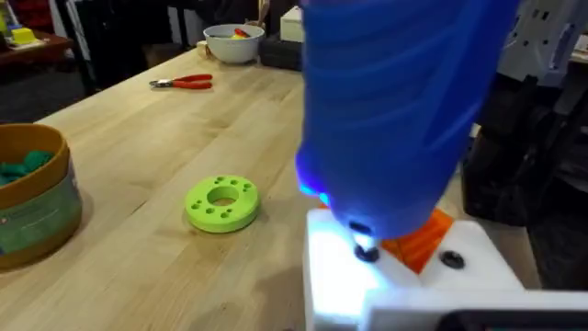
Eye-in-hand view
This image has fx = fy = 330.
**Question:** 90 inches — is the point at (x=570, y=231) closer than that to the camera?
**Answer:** yes

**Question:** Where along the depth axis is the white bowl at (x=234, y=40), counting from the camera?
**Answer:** 30.8 inches

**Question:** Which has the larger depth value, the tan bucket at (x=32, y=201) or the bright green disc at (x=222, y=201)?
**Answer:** the bright green disc

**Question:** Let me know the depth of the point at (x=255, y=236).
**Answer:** 14.9 inches

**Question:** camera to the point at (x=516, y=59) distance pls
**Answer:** 13.8 inches

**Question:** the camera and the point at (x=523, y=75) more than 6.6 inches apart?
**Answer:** yes

